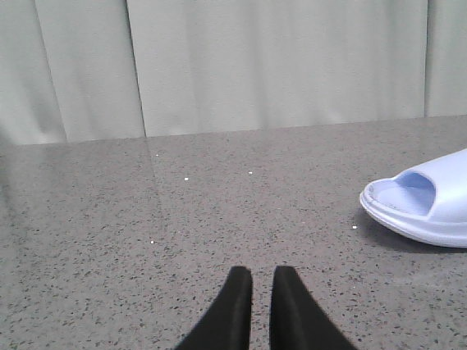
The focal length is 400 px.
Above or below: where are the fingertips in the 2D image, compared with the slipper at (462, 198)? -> below
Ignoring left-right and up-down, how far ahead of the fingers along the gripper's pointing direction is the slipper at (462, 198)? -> approximately 16.1 cm
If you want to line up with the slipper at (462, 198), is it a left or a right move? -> right
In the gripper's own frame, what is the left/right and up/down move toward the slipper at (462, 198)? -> right by 14.1 cm, down by 3.9 cm
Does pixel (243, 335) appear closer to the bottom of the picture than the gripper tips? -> yes
